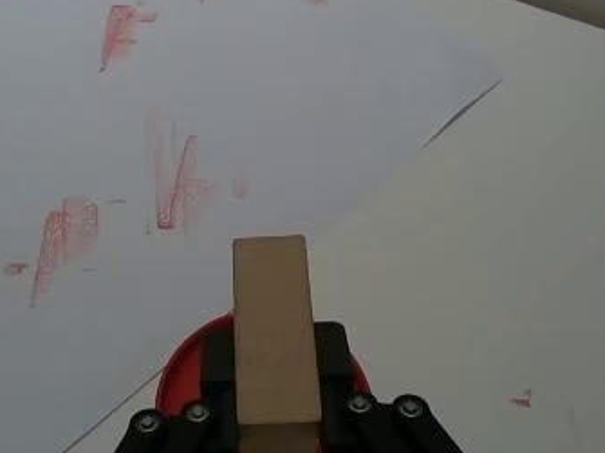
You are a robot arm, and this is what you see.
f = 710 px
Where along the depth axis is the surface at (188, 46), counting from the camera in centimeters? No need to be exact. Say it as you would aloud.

thirty-two centimetres

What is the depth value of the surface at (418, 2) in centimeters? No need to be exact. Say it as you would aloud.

thirty-six centimetres

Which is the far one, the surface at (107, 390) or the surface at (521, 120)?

the surface at (521, 120)

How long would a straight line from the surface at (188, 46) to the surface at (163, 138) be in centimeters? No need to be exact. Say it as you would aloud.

six centimetres

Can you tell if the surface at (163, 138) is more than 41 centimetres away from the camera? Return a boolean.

false

